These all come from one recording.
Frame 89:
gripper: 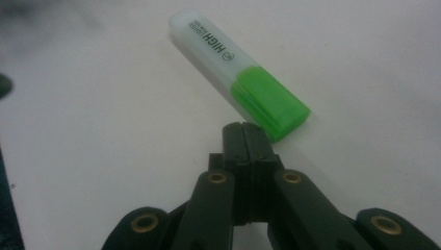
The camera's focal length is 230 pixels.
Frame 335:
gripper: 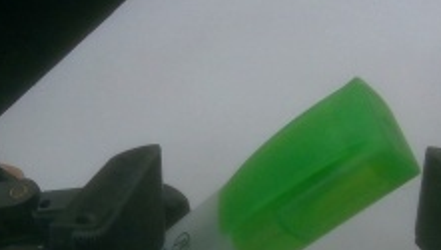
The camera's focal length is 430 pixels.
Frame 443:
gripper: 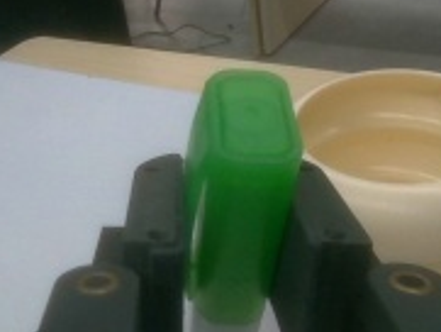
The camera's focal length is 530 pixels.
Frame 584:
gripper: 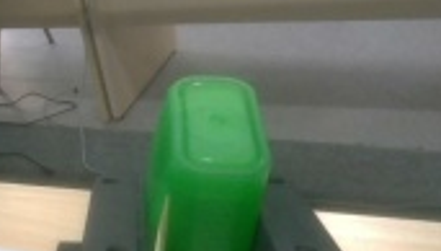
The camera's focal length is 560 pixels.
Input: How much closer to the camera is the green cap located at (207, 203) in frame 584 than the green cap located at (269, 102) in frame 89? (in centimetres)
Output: 3.6
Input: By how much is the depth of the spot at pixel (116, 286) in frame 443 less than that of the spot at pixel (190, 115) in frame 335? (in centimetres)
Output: 24.3
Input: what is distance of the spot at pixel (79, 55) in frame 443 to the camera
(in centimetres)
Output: 58.0
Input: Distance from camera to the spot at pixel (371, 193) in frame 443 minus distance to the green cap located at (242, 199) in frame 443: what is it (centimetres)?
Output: 10.2
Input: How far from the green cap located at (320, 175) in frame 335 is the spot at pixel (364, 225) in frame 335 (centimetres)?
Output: 11.4
